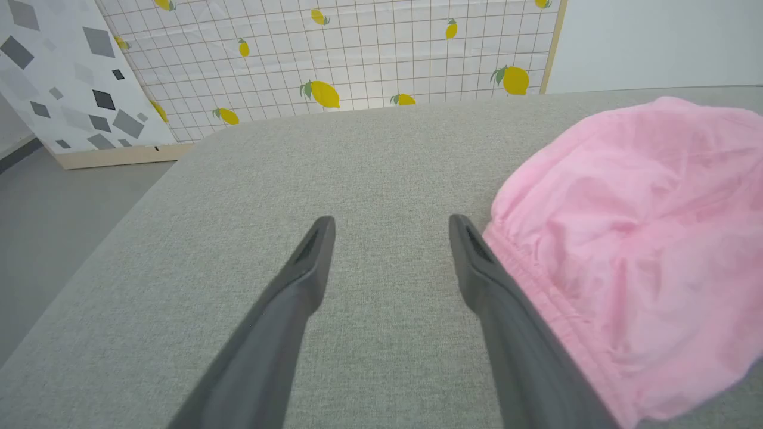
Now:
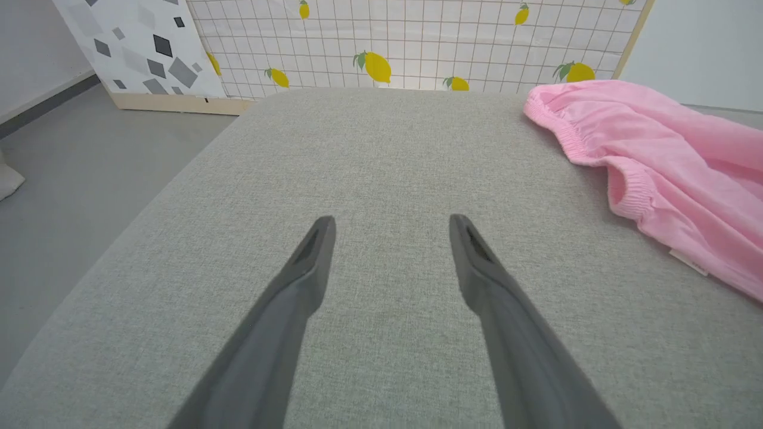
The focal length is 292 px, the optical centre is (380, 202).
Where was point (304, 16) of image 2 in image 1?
[244, 55]
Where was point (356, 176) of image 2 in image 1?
[294, 201]
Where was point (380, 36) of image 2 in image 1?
[322, 65]
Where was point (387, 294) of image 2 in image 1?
[327, 315]
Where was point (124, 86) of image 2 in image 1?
[67, 145]
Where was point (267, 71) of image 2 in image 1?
[215, 112]
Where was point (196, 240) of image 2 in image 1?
[129, 292]
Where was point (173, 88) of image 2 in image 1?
[120, 141]
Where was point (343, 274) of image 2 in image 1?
hidden
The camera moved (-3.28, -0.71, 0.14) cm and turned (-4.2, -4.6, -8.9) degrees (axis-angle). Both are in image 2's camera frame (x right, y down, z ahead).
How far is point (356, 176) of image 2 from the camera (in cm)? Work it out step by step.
Same point in image 1: (294, 201)
Lens distortion: small
Corrected for the turn = (294, 201) rotated by (4.2, 4.6, 8.9) degrees = (321, 169)
Shift in x = 321 - 356 = -35 px
Pixels from centre = 321 - 380 = -59 px
Depth = (focal length * move right - pixels from centre * move ahead) / shift = (292 * (-3.28) - (-59) * 0.14) / (-35) = (-957.76 - (-8.26)) / (-35) = -949.5 / (-35) = 27.1 cm
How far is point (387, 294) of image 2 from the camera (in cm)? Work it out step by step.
Same point in image 1: (327, 315)
Lens distortion: small
Corrected for the turn = (327, 315) rotated by (4.2, 4.6, 8.9) degrees = (337, 282)
Shift in x = 337 - 387 = -50 px
Pixels from centre = 337 - 380 = -43 px
Depth = (focal length * move right - pixels from centre * move ahead) / shift = (292 * (-3.28) - (-43) * 0.14) / (-50) = (-957.76 - (-6.02)) / (-50) = -951.74 / (-50) = 19.0 cm
